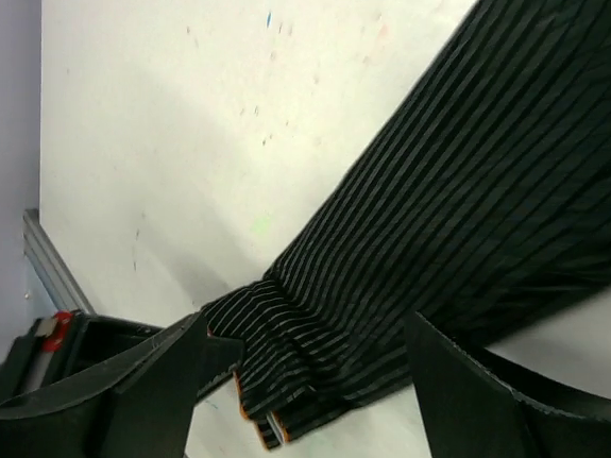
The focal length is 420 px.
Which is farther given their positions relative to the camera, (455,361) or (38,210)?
(38,210)

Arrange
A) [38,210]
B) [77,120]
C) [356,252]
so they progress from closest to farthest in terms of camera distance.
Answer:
[356,252] < [77,120] < [38,210]

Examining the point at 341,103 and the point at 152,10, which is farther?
the point at 152,10

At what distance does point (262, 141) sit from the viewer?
0.24 m

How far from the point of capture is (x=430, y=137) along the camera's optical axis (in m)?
0.17

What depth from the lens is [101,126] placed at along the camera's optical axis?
391 mm

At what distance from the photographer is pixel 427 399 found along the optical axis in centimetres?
11.5

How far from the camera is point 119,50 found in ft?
1.14

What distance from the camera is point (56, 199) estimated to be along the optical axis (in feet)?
1.67

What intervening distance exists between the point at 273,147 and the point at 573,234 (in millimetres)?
156

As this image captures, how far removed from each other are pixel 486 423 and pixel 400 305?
11.0 centimetres

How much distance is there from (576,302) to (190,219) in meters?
0.25

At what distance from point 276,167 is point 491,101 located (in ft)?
0.40

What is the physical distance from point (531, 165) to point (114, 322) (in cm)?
20.8

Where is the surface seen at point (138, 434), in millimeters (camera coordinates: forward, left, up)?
(85, 35, -42)

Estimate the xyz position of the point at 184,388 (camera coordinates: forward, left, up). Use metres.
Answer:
(0.114, 0.034, -0.044)

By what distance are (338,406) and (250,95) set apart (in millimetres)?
181

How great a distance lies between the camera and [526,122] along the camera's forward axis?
14.4cm

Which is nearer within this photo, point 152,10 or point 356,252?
point 356,252

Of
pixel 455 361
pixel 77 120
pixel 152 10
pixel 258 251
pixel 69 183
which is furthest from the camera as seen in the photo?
pixel 69 183

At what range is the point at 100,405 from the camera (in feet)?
0.23

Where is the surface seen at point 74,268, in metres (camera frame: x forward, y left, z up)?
(0.498, 0.276, -0.047)

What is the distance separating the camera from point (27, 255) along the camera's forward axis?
60.6 centimetres
